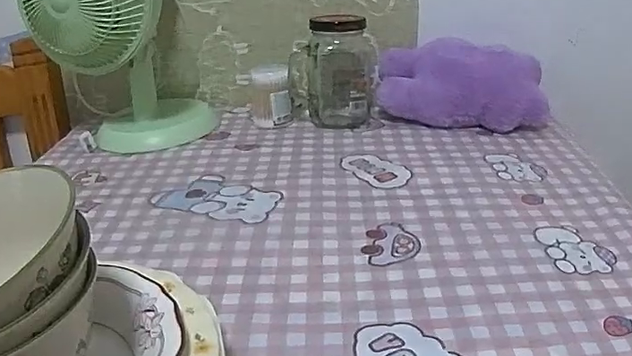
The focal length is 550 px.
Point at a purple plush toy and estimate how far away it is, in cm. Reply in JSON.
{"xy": [446, 82], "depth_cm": 68.3}
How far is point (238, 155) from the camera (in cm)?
62.7
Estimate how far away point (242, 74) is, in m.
0.774
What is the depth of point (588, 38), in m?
0.732
